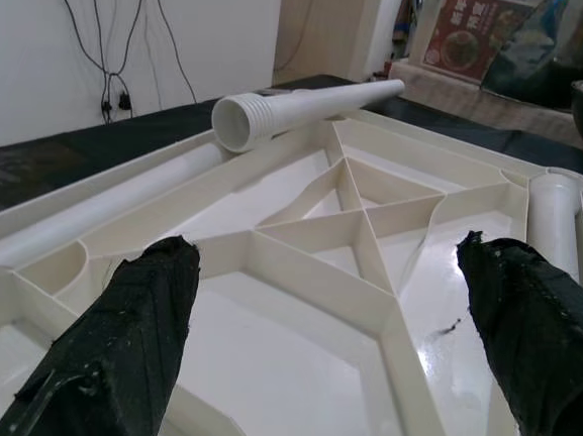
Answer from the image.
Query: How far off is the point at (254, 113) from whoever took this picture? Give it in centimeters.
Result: 33.7
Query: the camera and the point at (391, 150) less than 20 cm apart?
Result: no
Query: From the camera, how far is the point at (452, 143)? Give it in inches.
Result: 18.6
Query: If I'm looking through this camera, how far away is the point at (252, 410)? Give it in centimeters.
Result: 18.1
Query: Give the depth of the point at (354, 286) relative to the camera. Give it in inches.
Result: 9.1
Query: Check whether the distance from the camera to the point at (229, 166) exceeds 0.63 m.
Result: no
